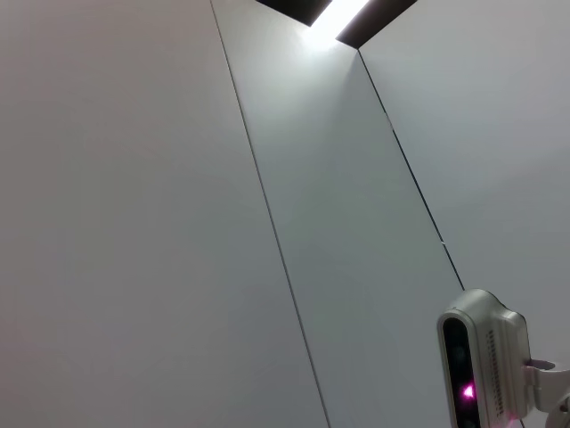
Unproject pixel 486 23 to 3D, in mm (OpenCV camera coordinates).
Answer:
(326, -303, 860)

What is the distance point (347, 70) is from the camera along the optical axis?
97.7 centimetres

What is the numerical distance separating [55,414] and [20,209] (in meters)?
0.18

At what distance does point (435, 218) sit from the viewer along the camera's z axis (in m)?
0.88

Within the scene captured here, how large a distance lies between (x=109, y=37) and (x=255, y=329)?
38.9 centimetres

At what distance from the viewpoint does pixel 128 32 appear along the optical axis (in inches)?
26.74

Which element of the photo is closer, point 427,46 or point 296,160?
point 296,160

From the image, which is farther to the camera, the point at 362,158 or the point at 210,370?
the point at 362,158

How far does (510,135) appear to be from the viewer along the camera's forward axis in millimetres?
800

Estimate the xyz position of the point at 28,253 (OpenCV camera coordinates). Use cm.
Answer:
(-21.0, 3.1, 45.9)

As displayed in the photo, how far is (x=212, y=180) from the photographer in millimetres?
631

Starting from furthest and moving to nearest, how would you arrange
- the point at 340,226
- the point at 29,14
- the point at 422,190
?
1. the point at 422,190
2. the point at 340,226
3. the point at 29,14

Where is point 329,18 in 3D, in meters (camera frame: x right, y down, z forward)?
(0.092, -0.365, 1.006)

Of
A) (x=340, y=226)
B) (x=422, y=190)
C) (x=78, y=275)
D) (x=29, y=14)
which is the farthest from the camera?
(x=422, y=190)

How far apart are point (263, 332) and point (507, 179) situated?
455 millimetres

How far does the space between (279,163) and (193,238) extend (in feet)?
0.66

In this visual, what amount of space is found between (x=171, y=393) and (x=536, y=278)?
521 millimetres

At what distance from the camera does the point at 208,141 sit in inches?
26.10

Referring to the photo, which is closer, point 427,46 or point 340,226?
point 340,226

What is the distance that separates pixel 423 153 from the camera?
0.91 m

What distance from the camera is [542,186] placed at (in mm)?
751

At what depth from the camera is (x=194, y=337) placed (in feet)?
1.66

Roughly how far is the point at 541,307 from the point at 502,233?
11.6 centimetres
